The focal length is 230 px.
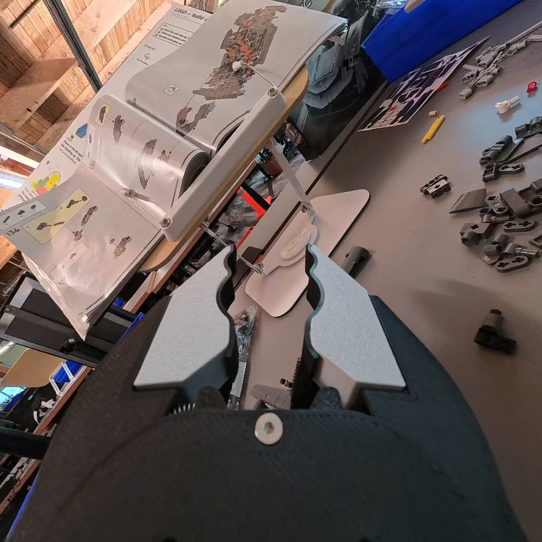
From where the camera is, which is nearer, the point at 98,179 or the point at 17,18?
the point at 98,179

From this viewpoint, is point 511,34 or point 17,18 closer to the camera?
point 511,34

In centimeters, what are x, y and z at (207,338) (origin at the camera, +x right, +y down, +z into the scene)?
(-2.1, 2.2, 7.4)

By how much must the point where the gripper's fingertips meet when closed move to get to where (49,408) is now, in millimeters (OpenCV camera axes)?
(-1528, 968, 1419)

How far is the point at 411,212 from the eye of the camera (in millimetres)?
243

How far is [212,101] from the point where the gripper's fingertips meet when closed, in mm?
241

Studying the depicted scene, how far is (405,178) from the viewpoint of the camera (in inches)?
11.20

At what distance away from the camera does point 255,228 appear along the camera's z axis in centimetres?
62.0

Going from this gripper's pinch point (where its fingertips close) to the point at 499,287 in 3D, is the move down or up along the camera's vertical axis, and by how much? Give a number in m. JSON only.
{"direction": "down", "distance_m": 0.026}

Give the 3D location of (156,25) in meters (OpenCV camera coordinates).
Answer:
(-0.186, -0.399, 0.370)

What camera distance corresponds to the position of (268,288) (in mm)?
364

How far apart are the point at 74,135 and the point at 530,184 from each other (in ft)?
1.821

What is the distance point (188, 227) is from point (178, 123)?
0.131 m

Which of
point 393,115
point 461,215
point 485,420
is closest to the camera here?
point 485,420

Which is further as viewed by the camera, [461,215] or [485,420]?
[461,215]

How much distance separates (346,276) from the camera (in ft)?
0.341

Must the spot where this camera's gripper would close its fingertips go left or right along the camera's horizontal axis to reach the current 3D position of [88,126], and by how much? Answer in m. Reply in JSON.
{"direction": "left", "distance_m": 0.246}

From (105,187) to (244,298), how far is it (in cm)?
26.2

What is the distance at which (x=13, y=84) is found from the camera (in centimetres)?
303.4

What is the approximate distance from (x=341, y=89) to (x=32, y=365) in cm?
222.8

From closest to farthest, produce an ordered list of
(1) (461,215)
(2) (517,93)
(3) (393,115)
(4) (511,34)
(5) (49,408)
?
1. (1) (461,215)
2. (2) (517,93)
3. (4) (511,34)
4. (3) (393,115)
5. (5) (49,408)

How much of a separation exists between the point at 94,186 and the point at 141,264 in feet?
0.471

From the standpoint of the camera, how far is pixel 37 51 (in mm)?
2995

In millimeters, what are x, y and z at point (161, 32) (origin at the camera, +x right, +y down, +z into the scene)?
(-175, -380, 363)

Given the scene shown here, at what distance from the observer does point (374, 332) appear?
0.076 meters

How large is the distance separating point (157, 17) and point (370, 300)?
6.915m

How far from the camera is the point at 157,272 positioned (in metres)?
2.040
